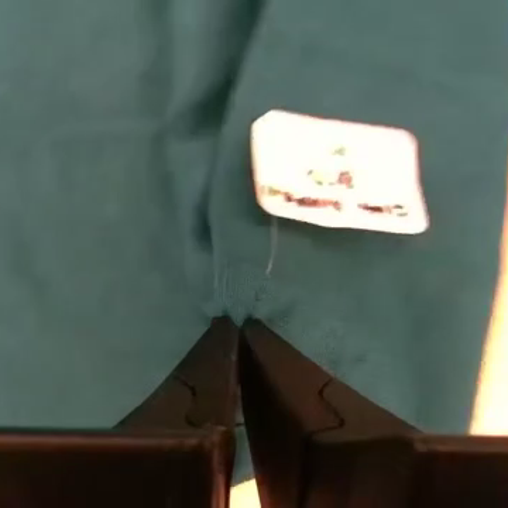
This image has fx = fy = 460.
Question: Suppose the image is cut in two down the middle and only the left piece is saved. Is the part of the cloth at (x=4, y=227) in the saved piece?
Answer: Yes

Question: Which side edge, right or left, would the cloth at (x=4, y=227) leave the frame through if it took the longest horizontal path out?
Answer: Right

